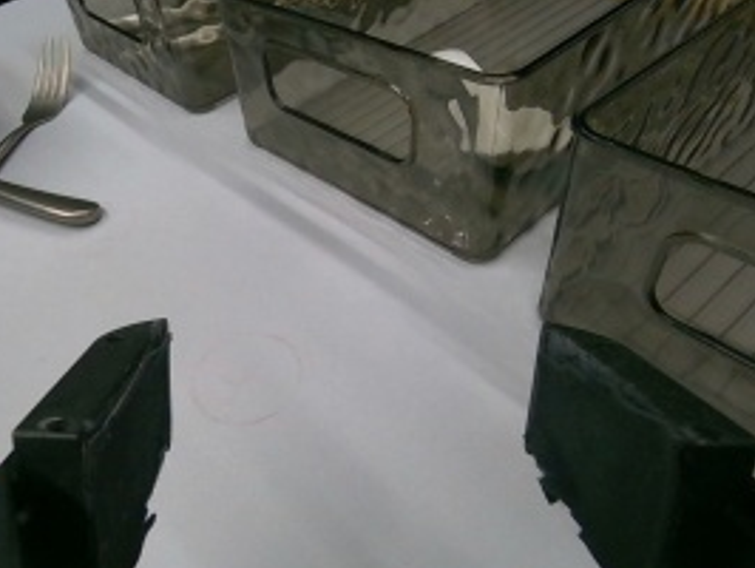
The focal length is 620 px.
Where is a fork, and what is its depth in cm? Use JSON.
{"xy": [49, 92], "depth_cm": 38.4}
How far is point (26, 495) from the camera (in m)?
0.068
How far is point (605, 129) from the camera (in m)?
0.174
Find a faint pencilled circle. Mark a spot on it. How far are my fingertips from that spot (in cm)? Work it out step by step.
Where the fingertips would meet: at (337, 351), depth ≈ 11.2 cm
Faint pencilled circle: at (251, 370), depth ≈ 21.9 cm
Forward = object depth - fingertip depth = 21.9 - 11.2 = 10.7 cm
Right of the fingertips ≈ -2.2 cm
Down from the fingertips ≈ 1.3 cm
Straight-line distance = √(forward² + right² + down²) = √(10.7² + (-2.2)² + 1.3²) = 11.0 cm
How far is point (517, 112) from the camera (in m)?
0.192
